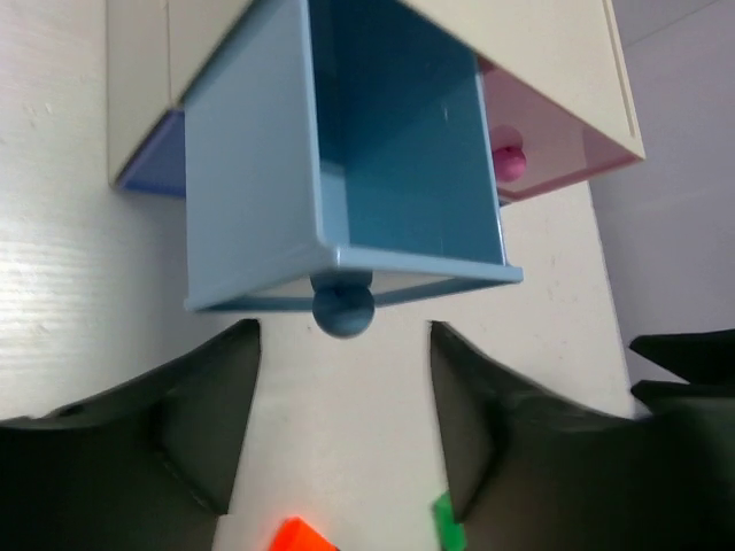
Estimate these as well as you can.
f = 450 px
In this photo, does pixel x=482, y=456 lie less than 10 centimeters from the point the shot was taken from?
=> Yes.
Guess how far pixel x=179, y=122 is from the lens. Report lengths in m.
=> 0.15 meters.
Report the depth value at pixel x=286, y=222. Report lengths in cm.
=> 10 centimeters.
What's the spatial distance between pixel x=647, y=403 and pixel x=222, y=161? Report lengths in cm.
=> 30 centimeters.
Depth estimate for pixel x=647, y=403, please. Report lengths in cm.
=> 28 centimeters.
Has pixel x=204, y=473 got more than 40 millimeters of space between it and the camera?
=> Yes.
